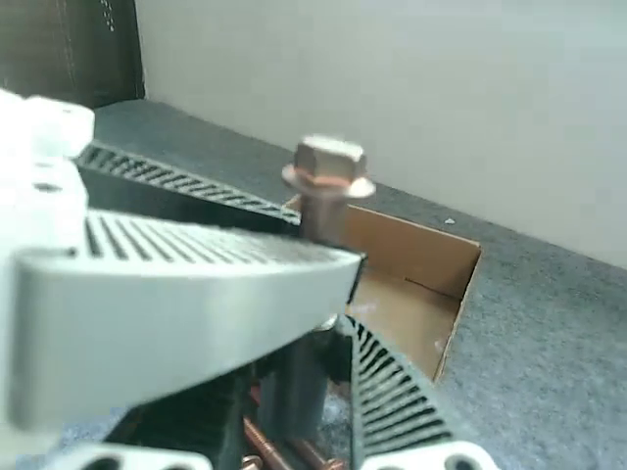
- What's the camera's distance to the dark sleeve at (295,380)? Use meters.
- Around 0.111 m
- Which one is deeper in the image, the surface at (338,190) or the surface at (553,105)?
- The surface at (553,105)
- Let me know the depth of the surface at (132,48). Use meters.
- Around 0.676 m
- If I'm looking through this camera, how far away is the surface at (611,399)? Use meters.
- Around 0.278 m
